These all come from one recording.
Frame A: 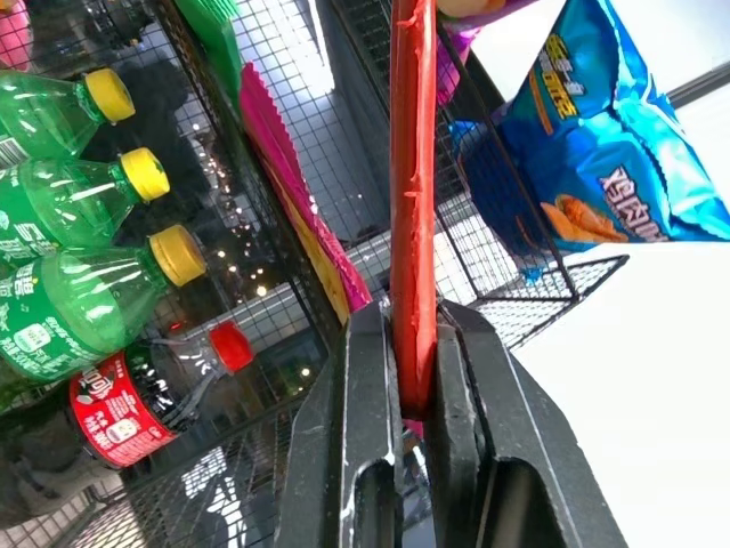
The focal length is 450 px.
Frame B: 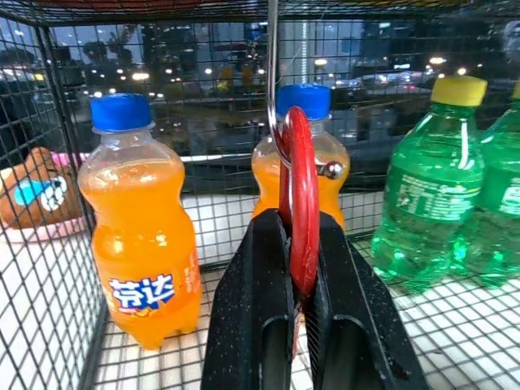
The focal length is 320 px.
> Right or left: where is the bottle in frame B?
left
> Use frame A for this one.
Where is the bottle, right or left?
left
